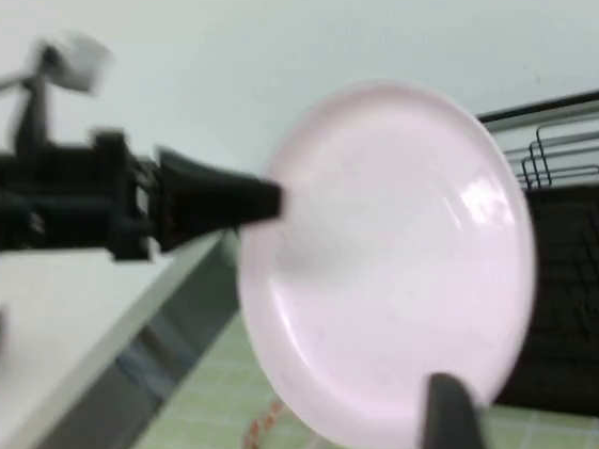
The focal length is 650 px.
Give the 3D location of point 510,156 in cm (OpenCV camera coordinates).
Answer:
(24.7, -8.0, 76.0)

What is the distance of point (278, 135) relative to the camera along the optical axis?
3.065 feet

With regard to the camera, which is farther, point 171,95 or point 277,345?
point 171,95

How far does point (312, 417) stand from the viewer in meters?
0.367

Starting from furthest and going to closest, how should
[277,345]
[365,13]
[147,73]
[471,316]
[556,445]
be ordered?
[147,73] → [365,13] → [556,445] → [277,345] → [471,316]

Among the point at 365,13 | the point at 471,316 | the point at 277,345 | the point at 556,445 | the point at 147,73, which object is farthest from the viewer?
the point at 147,73

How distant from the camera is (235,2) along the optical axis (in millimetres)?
812

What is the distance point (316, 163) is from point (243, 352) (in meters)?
0.444

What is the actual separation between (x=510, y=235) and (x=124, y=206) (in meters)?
0.192

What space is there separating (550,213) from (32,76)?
51.6cm

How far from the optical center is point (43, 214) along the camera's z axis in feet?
1.059

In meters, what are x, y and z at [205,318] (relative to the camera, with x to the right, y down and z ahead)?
(-0.180, 0.180, 1.237)

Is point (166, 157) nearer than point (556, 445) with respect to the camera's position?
Yes

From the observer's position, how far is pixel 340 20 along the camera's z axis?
2.486 feet

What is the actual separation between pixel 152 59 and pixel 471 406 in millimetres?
930

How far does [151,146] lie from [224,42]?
0.289 metres

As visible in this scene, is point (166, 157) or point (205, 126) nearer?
point (166, 157)

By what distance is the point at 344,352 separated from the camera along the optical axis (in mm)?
375

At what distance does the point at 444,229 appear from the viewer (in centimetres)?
33.5

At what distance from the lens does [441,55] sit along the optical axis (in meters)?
0.728

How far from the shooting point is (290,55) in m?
0.827

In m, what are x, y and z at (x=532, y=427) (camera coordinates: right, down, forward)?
(0.183, 0.159, 0.505)

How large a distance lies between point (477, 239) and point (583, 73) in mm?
430
